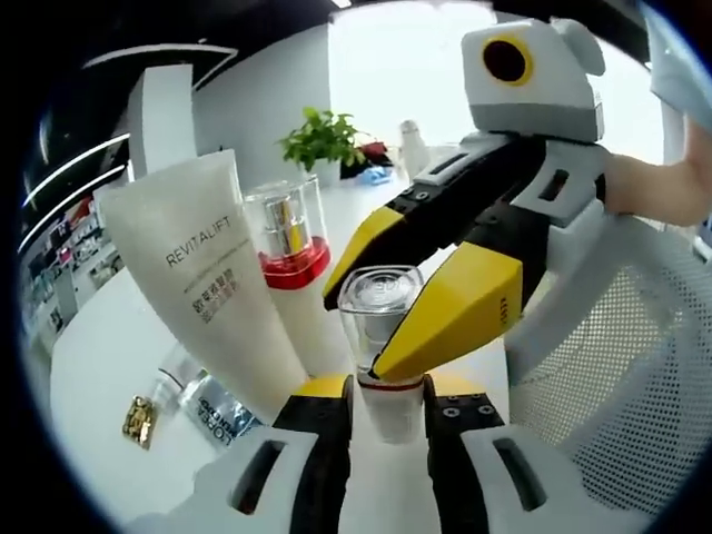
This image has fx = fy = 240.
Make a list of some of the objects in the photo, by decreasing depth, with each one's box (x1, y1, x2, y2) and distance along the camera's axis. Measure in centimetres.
blue plastic packet: [357, 166, 392, 186], 87.0 cm
green potted plant: [278, 107, 365, 186], 84.1 cm
white bottle: [399, 120, 429, 181], 82.6 cm
white bottle: [245, 177, 349, 377], 9.9 cm
clear bottle: [338, 266, 424, 444], 7.9 cm
white cosmetic tube: [101, 150, 307, 424], 5.3 cm

